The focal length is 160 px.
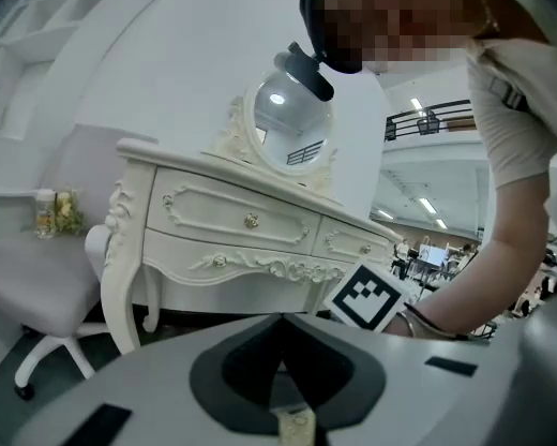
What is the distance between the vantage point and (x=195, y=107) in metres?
0.581

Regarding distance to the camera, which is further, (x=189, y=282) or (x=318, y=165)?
(x=318, y=165)

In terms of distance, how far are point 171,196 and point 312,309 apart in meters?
1.032

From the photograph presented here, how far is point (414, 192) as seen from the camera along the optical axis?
361.0 cm

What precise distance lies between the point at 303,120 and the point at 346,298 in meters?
0.960

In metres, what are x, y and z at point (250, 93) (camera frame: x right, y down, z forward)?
(-0.131, -0.610, 0.645)

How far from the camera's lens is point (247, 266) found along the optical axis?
1.154ft

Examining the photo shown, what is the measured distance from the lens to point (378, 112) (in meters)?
1.074

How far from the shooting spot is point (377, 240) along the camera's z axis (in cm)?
53.7

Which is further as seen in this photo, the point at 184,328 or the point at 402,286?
the point at 184,328

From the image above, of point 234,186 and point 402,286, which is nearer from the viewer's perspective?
point 402,286

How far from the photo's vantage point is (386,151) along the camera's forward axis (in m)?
2.845

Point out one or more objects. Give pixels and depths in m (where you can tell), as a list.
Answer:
- cream seat (40, 282)
- white carved dressing table (241, 226): 0.326 m
- oval mirror (286, 120)

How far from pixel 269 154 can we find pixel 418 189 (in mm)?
4545

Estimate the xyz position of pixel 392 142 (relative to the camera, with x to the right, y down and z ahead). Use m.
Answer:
(2.270, -1.644, 2.671)

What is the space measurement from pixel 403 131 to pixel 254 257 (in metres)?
4.131

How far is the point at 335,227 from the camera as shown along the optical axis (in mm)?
461

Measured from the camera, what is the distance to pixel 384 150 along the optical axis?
9.432 feet
